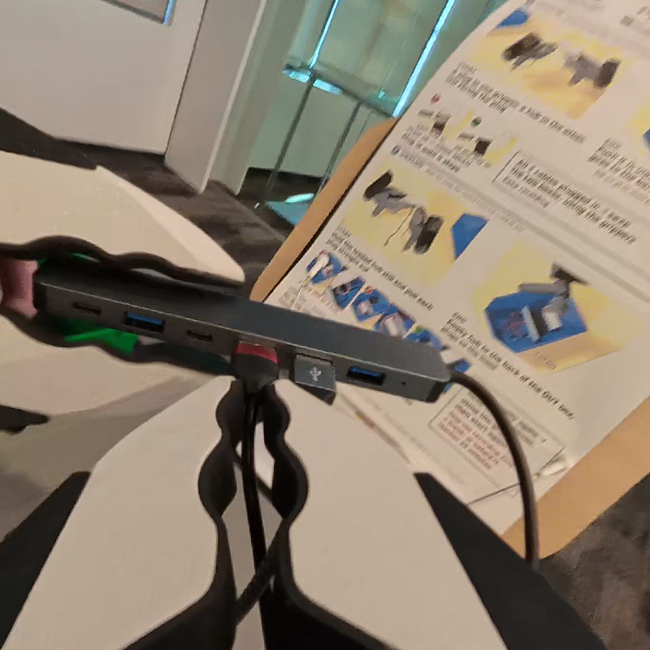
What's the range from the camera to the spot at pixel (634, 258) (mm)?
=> 397 millimeters
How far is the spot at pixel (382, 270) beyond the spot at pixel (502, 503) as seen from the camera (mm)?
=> 73 millimeters
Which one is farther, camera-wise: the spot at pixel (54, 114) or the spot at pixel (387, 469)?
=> the spot at pixel (54, 114)
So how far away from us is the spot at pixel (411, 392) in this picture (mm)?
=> 172 millimeters
